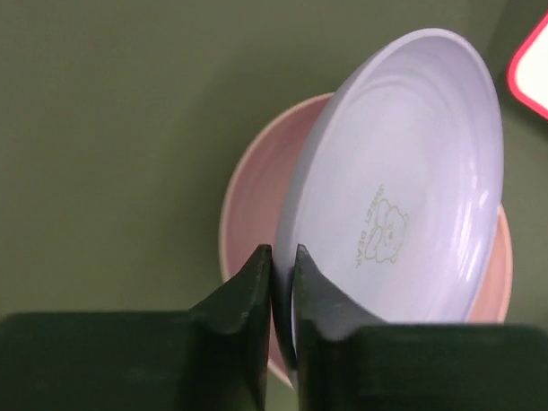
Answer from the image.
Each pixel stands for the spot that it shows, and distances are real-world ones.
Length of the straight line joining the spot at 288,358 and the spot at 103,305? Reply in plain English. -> Estimated: 5.5 inches.
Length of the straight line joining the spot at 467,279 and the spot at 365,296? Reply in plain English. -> Estimated: 3.1 inches.
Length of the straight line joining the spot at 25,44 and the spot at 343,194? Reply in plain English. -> Estimated: 8.9 inches.
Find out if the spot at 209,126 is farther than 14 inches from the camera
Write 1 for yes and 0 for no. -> 0
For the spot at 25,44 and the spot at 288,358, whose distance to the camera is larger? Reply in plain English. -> The spot at 25,44 lies farther out.
